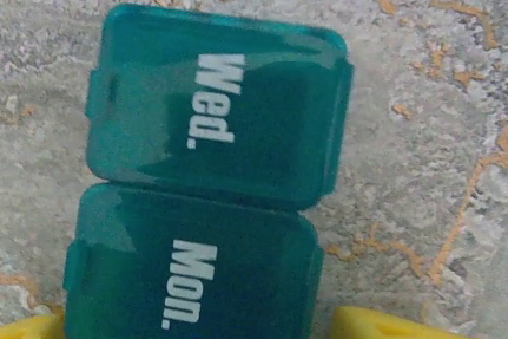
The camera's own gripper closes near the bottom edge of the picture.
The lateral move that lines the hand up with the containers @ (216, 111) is 0.2 cm to the right.
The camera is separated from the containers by 7.0 cm.
